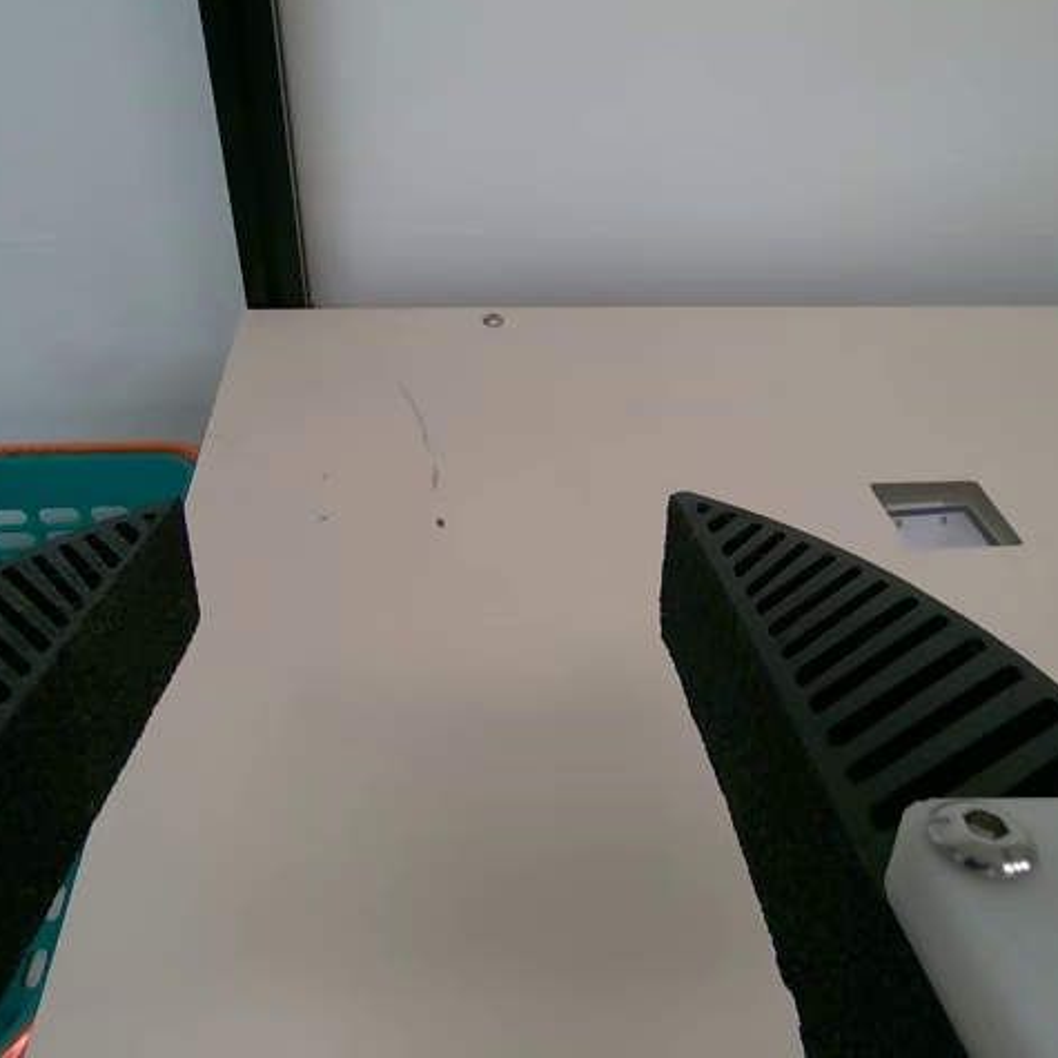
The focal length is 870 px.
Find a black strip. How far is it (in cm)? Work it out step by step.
Position in the image: (248, 161)
Edges: (224, 151), (290, 143)
Size in the image = √((290 - 224)² + (151 - 143)²) = 66 px
Real size ≈ 4.0 cm
Distance from the camera = focal length · real size / size in the image = 870 · 4.0 / 66 = 52.7 cm
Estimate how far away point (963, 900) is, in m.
0.062
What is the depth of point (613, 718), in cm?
34.6
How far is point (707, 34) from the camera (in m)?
0.547
